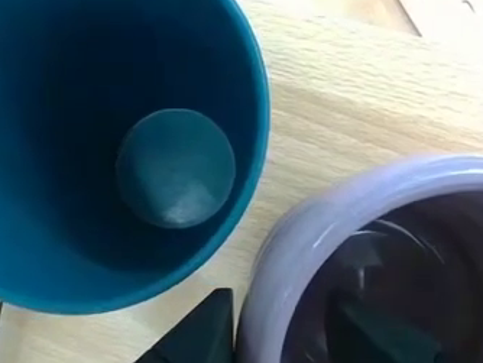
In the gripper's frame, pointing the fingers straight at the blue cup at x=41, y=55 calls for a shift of 65mm to the left and 55mm up.
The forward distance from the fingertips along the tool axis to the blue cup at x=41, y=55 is 37mm.
